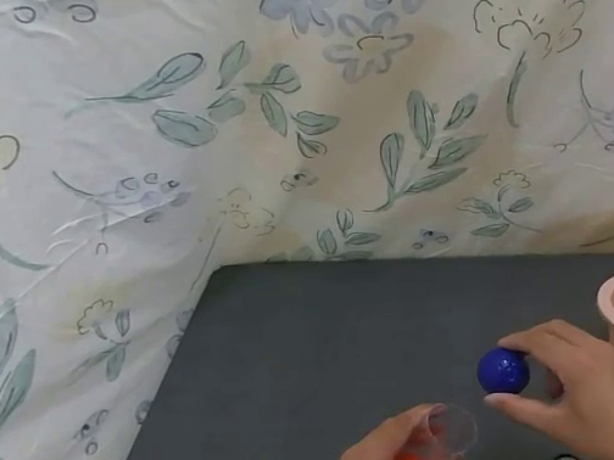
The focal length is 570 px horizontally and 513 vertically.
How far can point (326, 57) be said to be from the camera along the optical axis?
0.581 m

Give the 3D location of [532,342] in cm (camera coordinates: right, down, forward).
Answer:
(16.5, 9.5, 40.3)

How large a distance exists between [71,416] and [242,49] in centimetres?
46.9

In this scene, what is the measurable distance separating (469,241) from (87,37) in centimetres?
53.2

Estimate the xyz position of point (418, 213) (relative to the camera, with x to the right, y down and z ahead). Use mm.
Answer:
(151, -24, 781)

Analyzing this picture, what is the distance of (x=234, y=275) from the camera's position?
96.2cm

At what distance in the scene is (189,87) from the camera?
609mm

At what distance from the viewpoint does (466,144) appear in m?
0.641

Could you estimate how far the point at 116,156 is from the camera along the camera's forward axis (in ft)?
2.124

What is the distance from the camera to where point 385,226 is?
0.811 m

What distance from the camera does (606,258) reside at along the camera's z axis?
81.2 cm

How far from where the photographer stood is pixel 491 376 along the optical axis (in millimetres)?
422

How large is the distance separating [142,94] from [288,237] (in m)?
0.357

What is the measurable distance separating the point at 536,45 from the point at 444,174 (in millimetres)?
223

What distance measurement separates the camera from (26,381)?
0.638 m

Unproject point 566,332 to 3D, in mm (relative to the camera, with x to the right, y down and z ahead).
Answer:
(191, 87, 399)
